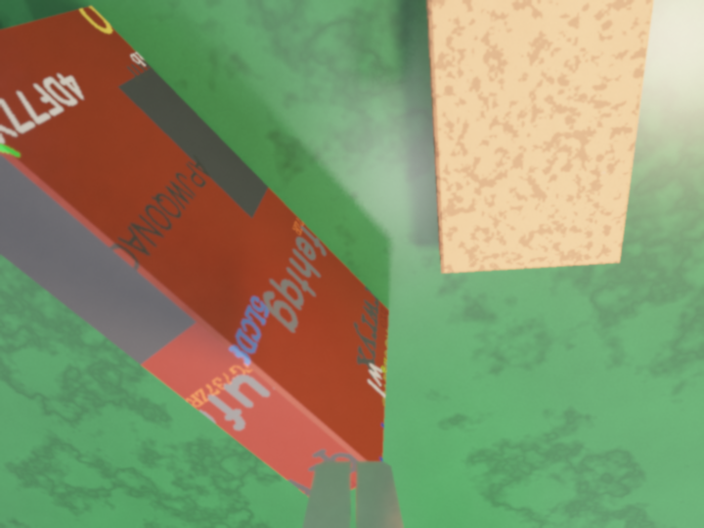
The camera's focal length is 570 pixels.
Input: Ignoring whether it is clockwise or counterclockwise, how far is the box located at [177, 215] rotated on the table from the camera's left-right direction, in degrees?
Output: 49°
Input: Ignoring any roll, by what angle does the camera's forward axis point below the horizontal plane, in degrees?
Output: 59°
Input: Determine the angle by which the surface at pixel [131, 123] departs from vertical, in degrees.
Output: 0°
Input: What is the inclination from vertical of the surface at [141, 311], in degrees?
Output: 90°
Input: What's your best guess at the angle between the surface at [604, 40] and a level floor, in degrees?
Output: 0°
